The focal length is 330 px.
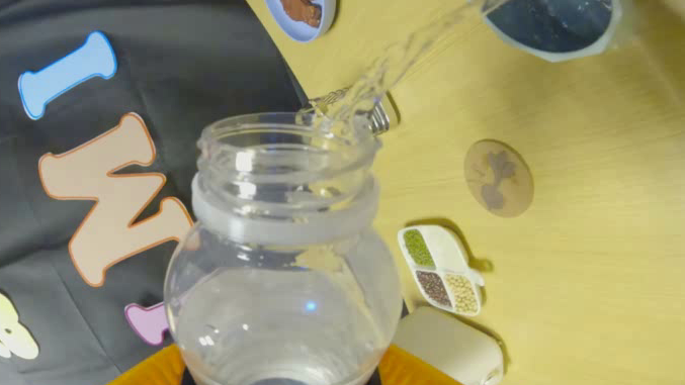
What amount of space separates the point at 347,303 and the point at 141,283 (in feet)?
2.217

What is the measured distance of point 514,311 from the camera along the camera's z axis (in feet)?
1.060

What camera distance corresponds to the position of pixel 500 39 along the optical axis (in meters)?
0.199

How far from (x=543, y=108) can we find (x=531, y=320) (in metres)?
0.257

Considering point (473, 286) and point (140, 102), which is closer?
point (473, 286)

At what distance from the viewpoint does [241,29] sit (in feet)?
2.123

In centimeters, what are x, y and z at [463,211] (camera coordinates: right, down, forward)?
(13.3, 2.2, 34.3)

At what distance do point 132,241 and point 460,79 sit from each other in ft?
2.151

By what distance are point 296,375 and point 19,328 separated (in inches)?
36.53

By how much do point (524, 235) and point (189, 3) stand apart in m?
0.835

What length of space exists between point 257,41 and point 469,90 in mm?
576

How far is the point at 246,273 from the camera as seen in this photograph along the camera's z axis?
7.0 centimetres

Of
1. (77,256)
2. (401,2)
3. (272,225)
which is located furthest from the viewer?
(77,256)

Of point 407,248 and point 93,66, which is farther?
point 93,66

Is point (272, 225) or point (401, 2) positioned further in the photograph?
point (401, 2)

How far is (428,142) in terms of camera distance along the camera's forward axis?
0.348 m

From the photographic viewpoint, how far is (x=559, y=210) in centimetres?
22.5

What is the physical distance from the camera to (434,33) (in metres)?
0.251

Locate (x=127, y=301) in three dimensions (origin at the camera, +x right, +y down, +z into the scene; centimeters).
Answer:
(-44.8, 26.8, 56.1)

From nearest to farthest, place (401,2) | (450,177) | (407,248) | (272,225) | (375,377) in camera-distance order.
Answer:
(272,225) < (375,377) < (401,2) < (450,177) < (407,248)

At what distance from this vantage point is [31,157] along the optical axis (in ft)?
1.637

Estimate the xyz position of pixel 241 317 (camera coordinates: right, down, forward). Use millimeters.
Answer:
(-22, 33, 68)

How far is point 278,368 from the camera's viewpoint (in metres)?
0.069
